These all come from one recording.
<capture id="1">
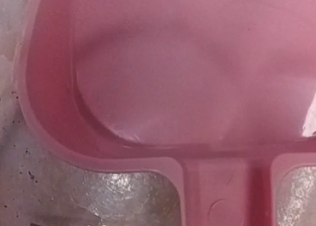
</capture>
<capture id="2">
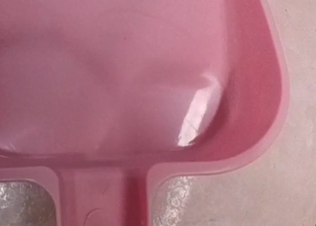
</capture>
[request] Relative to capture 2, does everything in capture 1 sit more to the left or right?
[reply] Right
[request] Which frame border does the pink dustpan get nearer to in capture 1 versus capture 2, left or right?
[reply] Right
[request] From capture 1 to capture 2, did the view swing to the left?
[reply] No
